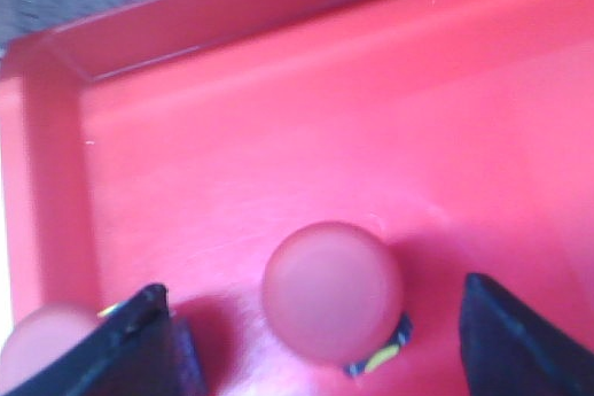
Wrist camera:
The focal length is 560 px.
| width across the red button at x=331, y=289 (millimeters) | 36 |
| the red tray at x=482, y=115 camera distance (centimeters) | 23.4 |
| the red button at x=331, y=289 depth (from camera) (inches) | 5.7 |
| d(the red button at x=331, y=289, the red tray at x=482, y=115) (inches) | 4.8 |
